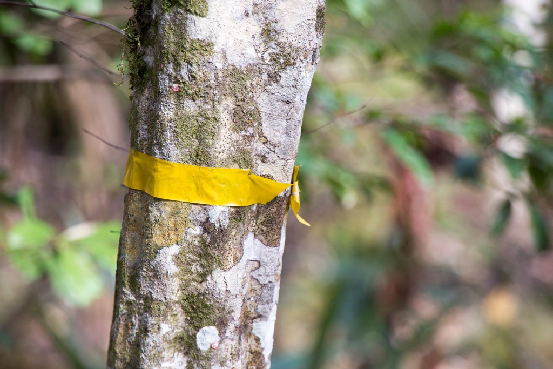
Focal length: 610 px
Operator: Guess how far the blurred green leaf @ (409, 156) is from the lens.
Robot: Roughly 67.4 cm.
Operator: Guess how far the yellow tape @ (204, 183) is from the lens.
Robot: Roughly 39.1 cm.
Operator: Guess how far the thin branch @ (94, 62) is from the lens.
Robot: Roughly 45.0 cm.
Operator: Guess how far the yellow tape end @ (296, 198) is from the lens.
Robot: Roughly 43.1 cm.
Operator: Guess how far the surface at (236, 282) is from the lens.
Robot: Roughly 40.8 cm.
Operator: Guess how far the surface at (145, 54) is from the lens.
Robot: Roughly 40.3 cm.
